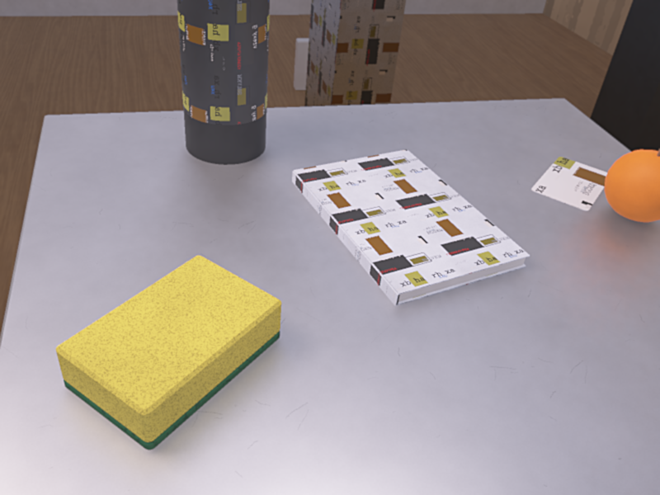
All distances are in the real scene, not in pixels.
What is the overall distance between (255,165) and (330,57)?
161.2 centimetres

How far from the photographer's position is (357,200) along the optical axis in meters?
0.53

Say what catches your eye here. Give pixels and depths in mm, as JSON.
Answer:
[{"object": "sponge", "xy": [169, 349], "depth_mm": 352}, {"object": "card", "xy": [572, 183], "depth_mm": 604}, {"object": "book", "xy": [407, 225], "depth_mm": 505}]

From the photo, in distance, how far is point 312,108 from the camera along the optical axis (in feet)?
2.26

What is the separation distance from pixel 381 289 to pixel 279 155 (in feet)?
0.67

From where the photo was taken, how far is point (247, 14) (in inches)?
19.86

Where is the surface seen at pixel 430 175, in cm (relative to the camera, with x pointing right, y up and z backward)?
(9.1, 6.5, -57.2)

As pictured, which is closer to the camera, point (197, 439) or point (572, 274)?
point (197, 439)

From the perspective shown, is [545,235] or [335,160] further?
[335,160]

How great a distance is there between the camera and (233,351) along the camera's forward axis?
0.37 m

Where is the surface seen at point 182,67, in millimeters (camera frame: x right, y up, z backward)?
(-127, 155, -544)

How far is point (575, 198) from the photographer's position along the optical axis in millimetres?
583

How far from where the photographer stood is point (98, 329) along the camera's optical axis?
35.9cm

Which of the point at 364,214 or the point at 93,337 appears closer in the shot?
the point at 93,337

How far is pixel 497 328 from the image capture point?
435mm

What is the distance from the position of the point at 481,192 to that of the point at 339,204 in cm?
14.3

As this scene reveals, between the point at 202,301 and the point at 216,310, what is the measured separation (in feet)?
0.04

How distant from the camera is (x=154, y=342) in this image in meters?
0.35
